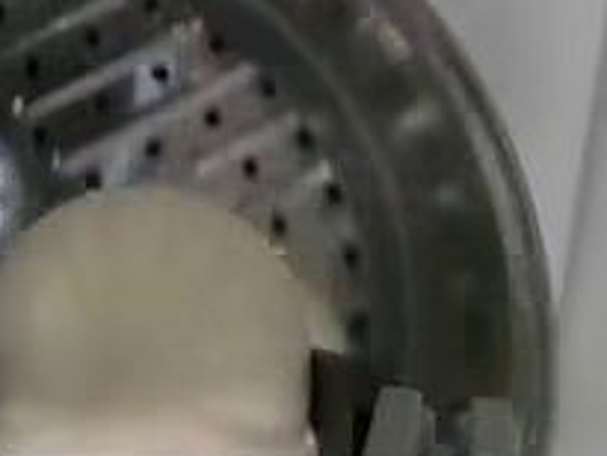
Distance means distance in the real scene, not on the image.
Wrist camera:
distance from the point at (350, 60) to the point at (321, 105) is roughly 3 centimeters
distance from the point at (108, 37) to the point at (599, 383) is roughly 33 centimeters
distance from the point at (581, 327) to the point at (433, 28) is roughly 31 centimeters
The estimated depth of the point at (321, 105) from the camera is 36 centimeters.
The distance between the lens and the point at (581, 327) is 57 centimeters.
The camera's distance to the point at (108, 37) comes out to 34 centimeters.
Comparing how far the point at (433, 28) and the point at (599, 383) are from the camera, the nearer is the point at (433, 28).
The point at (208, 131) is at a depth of 35 centimeters.
